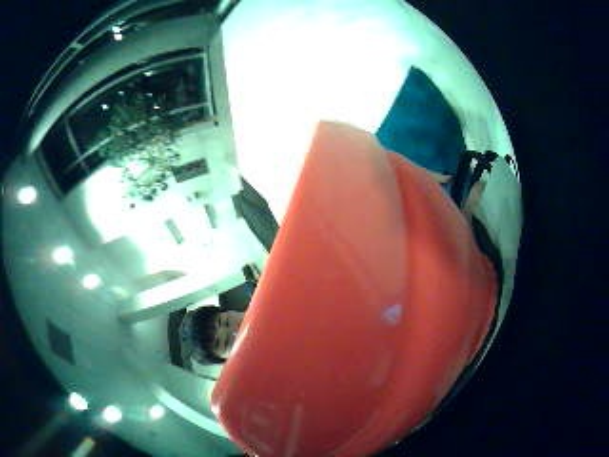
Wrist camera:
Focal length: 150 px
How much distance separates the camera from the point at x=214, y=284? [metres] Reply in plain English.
The point at x=214, y=284 appears at a camera distance of 2.981 metres.
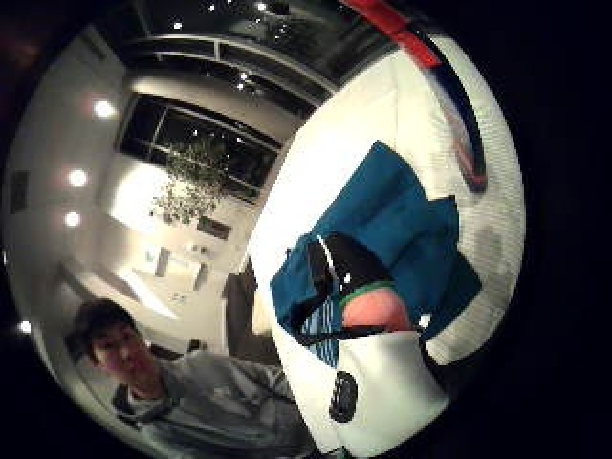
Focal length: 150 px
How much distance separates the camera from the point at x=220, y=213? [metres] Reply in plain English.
The point at x=220, y=213 appears at a camera distance of 3.015 metres.
